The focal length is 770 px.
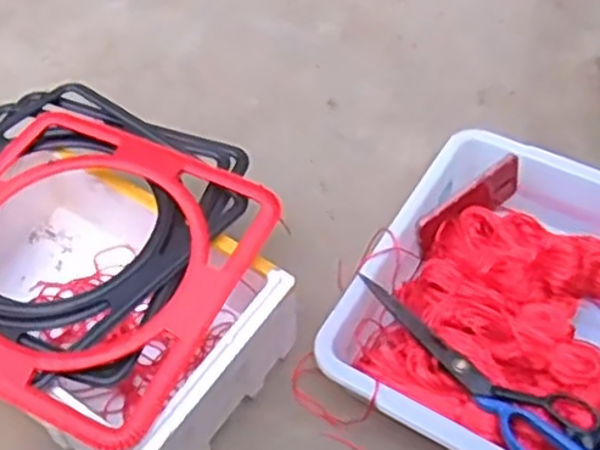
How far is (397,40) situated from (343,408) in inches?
27.01

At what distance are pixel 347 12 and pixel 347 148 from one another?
37.5cm

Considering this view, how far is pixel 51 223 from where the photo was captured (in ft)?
3.349

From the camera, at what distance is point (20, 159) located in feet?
2.975

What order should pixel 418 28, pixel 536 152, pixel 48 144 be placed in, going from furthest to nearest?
1. pixel 418 28
2. pixel 536 152
3. pixel 48 144

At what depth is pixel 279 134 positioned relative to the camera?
1175 mm

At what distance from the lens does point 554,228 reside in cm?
105.5

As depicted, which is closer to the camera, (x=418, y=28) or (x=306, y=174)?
(x=306, y=174)

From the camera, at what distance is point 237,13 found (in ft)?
4.356

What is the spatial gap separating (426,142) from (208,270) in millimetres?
507

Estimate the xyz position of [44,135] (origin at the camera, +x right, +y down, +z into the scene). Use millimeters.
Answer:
(-317, -111, 926)

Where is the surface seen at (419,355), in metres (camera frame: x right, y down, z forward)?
(0.124, 0.138, 0.836)

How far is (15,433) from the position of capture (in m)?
0.856

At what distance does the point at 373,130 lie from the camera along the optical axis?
118.4cm

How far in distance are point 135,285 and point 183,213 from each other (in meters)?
0.101

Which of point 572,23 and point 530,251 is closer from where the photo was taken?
point 530,251

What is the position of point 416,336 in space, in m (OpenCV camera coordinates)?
(0.122, 0.118, 0.838)

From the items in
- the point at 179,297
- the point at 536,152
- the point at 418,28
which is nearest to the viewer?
the point at 179,297

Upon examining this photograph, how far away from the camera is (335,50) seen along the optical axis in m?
1.305

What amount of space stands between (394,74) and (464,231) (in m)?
0.402

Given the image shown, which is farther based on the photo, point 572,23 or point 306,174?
point 572,23

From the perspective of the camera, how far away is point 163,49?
1303 millimetres

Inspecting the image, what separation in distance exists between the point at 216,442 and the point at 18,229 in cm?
40.4
